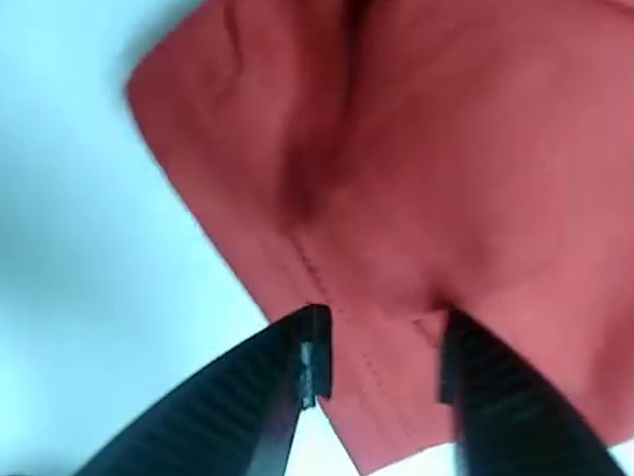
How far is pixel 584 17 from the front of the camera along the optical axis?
11.8cm

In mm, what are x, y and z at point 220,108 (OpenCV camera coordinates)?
(-19, -26, 132)

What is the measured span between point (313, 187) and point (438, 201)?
1.04 inches

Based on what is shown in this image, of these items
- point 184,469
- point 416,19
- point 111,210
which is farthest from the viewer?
point 111,210

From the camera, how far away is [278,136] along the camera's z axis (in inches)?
5.26

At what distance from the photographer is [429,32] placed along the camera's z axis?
121mm

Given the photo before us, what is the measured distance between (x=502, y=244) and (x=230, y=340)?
6.8 cm

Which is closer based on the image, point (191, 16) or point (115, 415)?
point (191, 16)

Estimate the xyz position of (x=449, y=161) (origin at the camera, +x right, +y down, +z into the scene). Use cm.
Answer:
(2.7, -1.6, 13.0)

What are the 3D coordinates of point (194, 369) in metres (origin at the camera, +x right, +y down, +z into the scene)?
(-0.030, 0.032, 0.161)

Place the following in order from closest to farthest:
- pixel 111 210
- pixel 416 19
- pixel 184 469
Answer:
1. pixel 184 469
2. pixel 416 19
3. pixel 111 210

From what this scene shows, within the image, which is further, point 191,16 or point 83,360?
point 83,360

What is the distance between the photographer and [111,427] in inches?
6.78

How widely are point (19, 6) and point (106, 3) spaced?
17mm

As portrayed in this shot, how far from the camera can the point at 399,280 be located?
0.468 ft

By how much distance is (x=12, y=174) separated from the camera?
5.63 inches

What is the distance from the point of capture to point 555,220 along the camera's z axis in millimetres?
135

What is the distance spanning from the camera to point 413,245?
0.456 feet

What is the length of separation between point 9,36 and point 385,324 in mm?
97

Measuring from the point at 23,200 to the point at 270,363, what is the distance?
0.070 metres

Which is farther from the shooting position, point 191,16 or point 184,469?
point 191,16

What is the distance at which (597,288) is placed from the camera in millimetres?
143

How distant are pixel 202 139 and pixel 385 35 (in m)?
0.043
